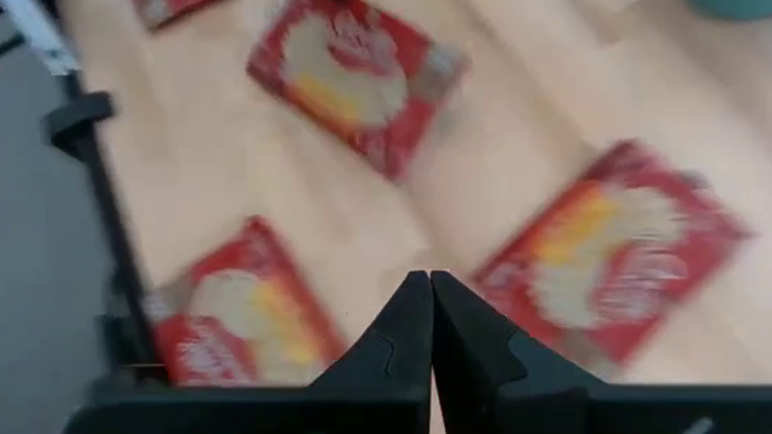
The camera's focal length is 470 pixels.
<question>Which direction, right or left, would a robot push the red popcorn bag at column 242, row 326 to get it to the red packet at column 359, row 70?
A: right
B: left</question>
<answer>A</answer>
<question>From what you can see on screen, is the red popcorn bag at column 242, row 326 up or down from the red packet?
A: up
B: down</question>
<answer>B</answer>
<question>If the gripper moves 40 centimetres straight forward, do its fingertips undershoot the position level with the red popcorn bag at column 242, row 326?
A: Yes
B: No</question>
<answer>B</answer>
